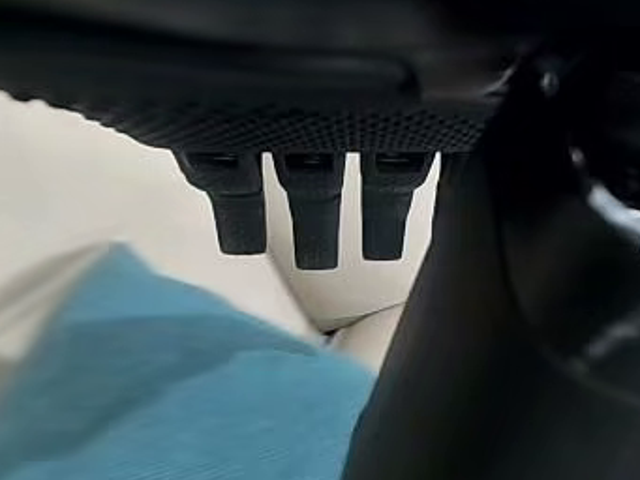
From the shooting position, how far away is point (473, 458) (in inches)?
2.57

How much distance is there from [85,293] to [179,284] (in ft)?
0.130

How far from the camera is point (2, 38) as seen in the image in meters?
0.060

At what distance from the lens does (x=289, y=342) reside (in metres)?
0.255

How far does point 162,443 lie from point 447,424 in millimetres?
166

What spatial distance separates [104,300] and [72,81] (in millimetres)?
215

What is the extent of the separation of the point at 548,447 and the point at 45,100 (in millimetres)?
70

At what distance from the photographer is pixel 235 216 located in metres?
0.146

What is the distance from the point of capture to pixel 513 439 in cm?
6.1

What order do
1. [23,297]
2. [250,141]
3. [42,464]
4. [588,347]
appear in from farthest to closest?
[23,297]
[42,464]
[250,141]
[588,347]

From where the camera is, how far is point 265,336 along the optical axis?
0.256 meters

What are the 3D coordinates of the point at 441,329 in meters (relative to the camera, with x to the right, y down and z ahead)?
(0.015, 0.011, 0.067)

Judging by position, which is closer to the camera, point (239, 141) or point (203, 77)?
point (203, 77)

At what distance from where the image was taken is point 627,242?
0.051 m

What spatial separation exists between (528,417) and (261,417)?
0.175m

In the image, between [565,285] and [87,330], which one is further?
[87,330]

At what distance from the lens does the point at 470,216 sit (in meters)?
0.063

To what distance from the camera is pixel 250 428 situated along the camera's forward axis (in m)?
0.217

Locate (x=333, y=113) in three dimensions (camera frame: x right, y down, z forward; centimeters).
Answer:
(0.2, -1.7, 7.5)

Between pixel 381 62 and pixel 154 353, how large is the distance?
207mm

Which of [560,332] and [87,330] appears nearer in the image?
[560,332]

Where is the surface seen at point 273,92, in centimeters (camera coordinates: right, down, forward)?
(-0.5, -1.7, 6.7)

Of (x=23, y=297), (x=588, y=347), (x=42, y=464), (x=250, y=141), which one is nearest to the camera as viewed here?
(x=588, y=347)
